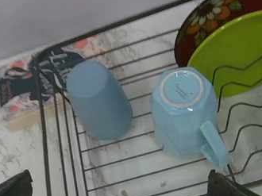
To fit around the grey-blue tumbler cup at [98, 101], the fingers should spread 6.7 cm.
